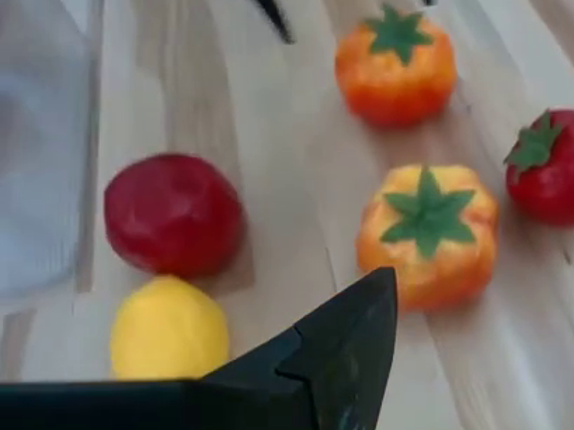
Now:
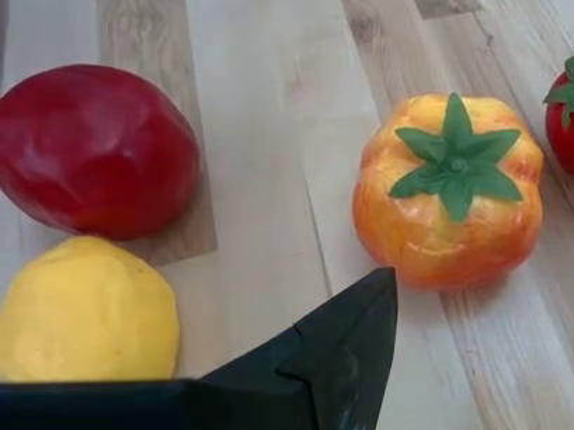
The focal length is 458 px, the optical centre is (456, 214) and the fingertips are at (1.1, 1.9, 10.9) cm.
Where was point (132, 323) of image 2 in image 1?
[199, 341]
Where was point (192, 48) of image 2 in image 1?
[236, 128]
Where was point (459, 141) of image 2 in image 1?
[430, 200]
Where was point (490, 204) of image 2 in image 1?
[453, 244]
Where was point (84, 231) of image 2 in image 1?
[164, 272]
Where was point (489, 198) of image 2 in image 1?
[452, 240]
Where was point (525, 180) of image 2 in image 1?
[481, 225]
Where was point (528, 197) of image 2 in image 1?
[483, 238]
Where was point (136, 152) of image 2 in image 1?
[201, 214]
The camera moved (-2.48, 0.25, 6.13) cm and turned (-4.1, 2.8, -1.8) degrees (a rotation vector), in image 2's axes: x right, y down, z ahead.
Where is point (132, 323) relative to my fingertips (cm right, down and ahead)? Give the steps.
Same point in image 1: (199, 341)
Lens distortion: small
With the camera's turn undone = (199, 341) rotated by (4.1, -2.8, 1.8) degrees = (170, 301)
Shift in x = 170 - 132 = 38 px
Pixels from centre = 170 - 456 = -286 px
Depth = (focal length · move right - pixels from centre · move ahead) / shift = (458 · (-2.48) - (-286) · 6.13) / 38 = (-1135.84 - (-1753.18)) / 38 = 617.34 / 38 = 16.2 cm
Right of the camera ≈ -11.7 cm
Down from the camera ≈ 3.9 cm
Offset = (right, down, depth) - fingertips = (-11.7, 3.9, 16.2) - (1.1, 1.9, 10.9) = (-12.8, 2.0, 5.3) cm
Would closing now pinch that exact spot? no
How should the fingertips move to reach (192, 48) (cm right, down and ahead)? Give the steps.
Same point in image 1: (236, 128)
Lens distortion: small
With the camera's turn undone = (236, 128) rotated by (4.1, -2.8, 1.8) degrees = (207, 83)
Shift in y = 83 - 48 = 35 px
Pixels from centre = 83 - 214 = -131 px
Depth = (focal length · move down - pixels from centre · move ahead) / shift = (458 · 0.25 - (-131) · 6.13) / 35 = (114.5 - (-803.03)) / 35 = 917.53 / 35 = 26.2 cm
Right of the camera ≈ -15.3 cm
Down from the camera ≈ -9.6 cm
Offset = (right, down, depth) - fingertips = (-15.3, -9.6, 26.2) - (1.1, 1.9, 10.9) = (-16.4, -11.5, 15.3) cm
Would closing now pinch that exact spot? no
